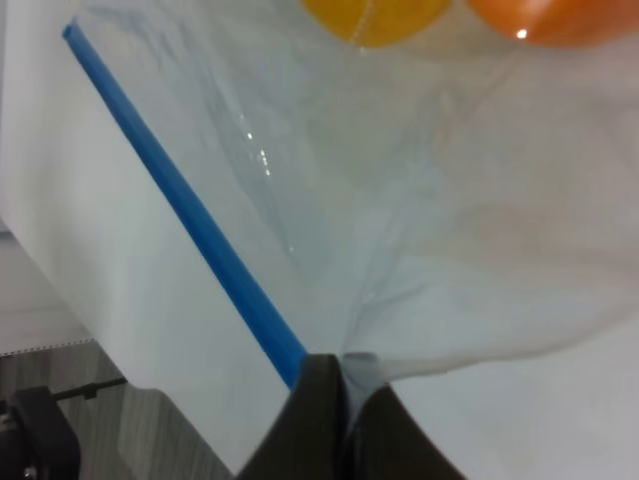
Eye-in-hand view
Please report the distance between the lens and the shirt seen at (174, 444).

I can't spot any shirt.

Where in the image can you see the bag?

(419, 220)

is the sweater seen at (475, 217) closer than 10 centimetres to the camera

I'd need a view that shows the sweater, and this one doesn't.

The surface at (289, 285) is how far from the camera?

About 32.3 centimetres.

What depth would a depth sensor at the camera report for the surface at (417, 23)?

25.6 centimetres from the camera.

